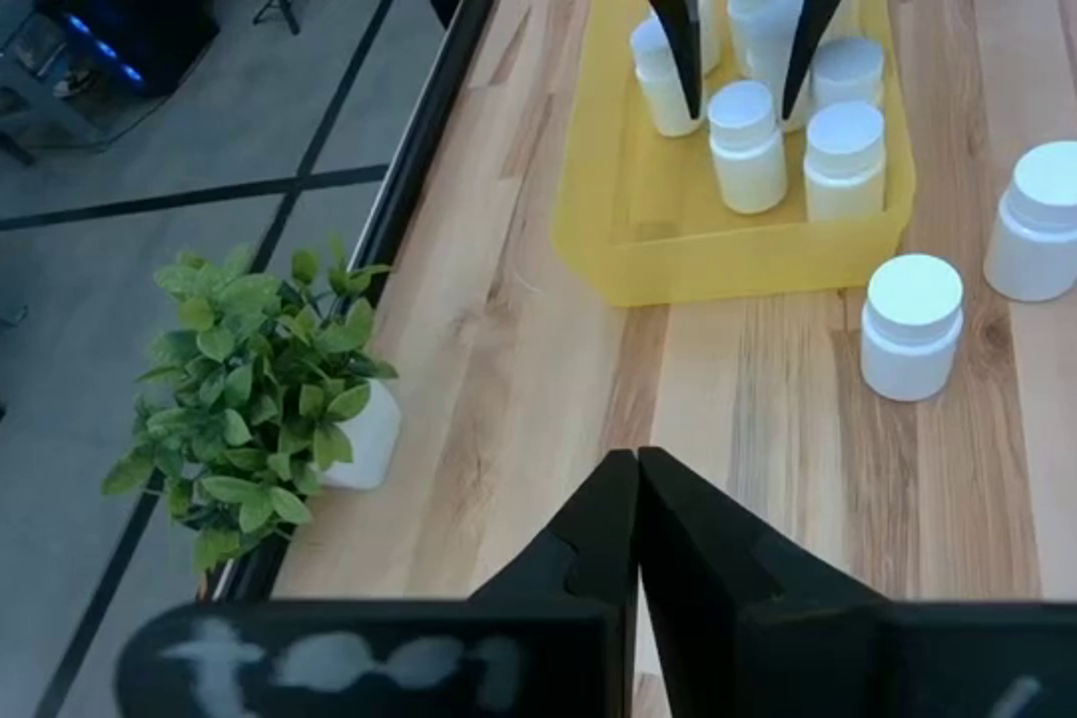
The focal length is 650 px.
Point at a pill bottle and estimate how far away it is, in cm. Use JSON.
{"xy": [846, 160], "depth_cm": 31.2}
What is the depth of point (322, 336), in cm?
31.1
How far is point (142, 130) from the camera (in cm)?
280.6
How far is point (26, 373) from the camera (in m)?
2.18
